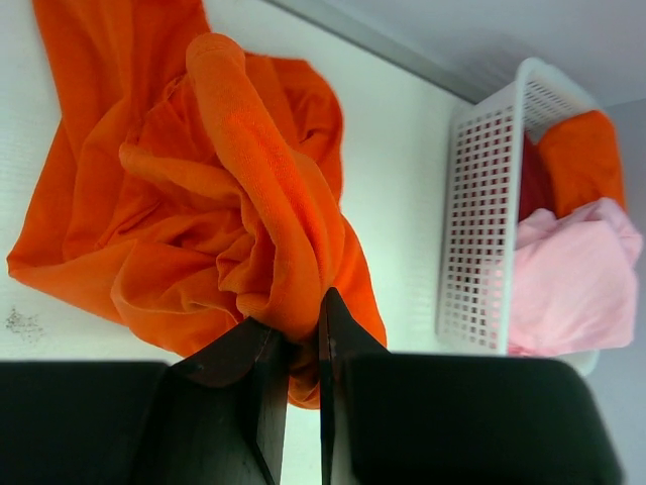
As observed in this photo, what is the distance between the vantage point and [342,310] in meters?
0.114

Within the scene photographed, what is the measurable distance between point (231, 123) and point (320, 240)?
0.155 ft

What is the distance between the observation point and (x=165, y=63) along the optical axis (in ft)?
0.861

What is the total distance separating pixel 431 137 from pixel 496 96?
7.9 centimetres

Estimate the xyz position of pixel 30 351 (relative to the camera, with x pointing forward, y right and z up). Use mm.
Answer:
(236, -175, -62)

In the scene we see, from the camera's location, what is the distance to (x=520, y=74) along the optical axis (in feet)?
1.243

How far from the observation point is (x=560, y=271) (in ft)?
1.346

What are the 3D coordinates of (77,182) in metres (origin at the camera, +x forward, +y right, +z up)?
(0.231, -0.143, 0.039)

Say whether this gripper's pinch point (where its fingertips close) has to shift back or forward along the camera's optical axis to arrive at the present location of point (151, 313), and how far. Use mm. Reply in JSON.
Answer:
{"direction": "forward", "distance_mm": 20}

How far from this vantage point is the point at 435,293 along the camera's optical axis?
47.3cm

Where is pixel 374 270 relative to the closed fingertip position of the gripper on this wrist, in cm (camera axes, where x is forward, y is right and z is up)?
(26.1, 6.4, -0.5)

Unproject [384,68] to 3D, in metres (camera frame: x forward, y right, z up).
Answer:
(0.407, 0.068, 0.188)

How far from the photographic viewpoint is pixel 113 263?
0.205 metres

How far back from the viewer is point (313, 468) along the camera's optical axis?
37.2 centimetres

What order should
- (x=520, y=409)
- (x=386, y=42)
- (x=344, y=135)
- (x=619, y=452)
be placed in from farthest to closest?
(x=619, y=452) → (x=386, y=42) → (x=344, y=135) → (x=520, y=409)

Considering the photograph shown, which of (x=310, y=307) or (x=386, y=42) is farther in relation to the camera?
(x=386, y=42)

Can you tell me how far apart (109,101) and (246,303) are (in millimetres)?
201

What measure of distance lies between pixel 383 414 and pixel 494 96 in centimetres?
46.3

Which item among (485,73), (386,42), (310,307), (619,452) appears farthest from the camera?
(619,452)

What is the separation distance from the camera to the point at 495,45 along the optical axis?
1.421 ft

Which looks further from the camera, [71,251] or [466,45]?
[466,45]

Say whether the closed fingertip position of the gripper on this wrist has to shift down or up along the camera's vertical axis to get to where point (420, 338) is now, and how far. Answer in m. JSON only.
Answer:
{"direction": "down", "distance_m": 0.088}

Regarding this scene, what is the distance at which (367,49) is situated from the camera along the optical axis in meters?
0.403

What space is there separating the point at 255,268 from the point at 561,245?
0.379 m

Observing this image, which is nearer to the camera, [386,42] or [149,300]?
[149,300]

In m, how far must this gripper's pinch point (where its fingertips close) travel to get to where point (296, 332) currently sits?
0.039

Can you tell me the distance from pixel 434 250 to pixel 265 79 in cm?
27.6
